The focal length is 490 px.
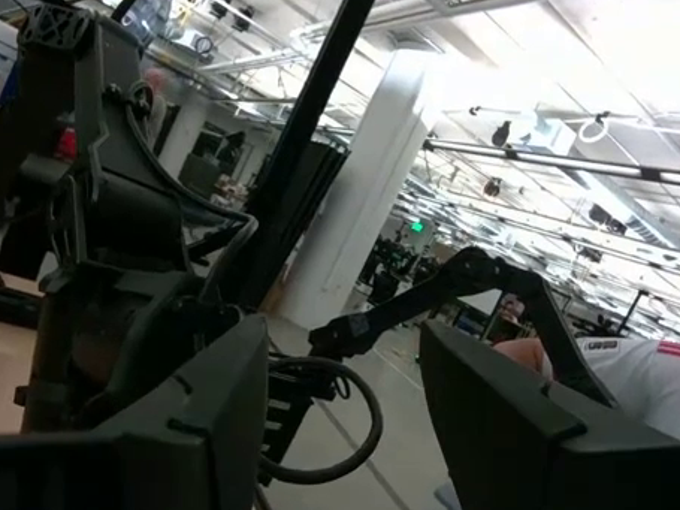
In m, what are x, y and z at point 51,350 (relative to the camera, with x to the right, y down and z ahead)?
(-0.158, 0.052, 0.253)

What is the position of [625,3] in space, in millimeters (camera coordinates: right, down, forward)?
(1724, -1523, 3033)

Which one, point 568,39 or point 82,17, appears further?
point 568,39

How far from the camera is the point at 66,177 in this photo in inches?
10.48

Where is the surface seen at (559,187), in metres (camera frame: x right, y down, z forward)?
(2.238, -0.690, 5.110)

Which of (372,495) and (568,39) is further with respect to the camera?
(568,39)

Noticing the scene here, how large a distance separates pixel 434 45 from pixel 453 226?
1981 millimetres

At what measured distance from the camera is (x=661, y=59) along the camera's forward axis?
3341 millimetres

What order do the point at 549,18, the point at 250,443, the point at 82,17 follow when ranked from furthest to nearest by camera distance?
1. the point at 549,18
2. the point at 82,17
3. the point at 250,443

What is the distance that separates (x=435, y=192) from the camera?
5401 millimetres

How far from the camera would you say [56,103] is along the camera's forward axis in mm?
454

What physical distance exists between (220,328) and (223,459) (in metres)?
0.177

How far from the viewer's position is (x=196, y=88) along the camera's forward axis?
4920 millimetres

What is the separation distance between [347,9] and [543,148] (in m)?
4.299

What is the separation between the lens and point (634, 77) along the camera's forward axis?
362.1 cm

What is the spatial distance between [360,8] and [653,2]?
3082 mm

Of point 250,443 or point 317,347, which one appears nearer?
point 250,443

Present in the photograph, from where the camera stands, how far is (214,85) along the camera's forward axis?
16.170 ft

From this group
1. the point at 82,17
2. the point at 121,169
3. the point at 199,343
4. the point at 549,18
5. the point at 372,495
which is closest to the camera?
the point at 199,343

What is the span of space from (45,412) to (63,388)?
0.018m

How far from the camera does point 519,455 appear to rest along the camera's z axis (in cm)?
6.9

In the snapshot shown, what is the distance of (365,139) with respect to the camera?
4007mm

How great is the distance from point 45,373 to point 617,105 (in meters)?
4.594
